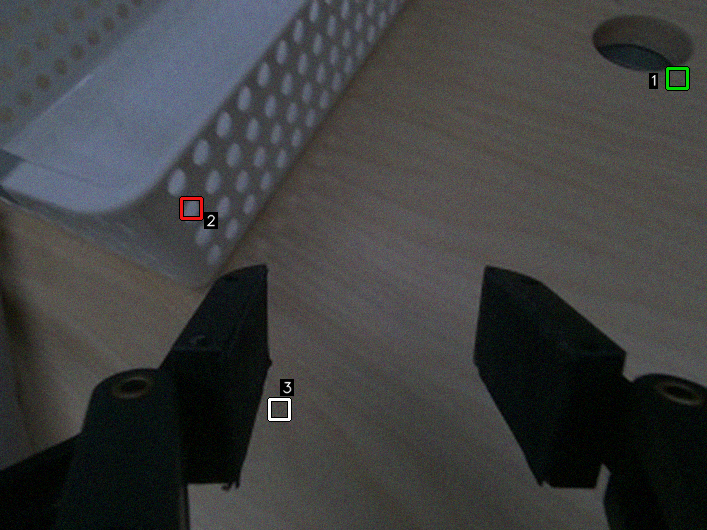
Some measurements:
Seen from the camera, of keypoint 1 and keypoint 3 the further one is keypoint 1.
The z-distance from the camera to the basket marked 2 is 0.163 m.
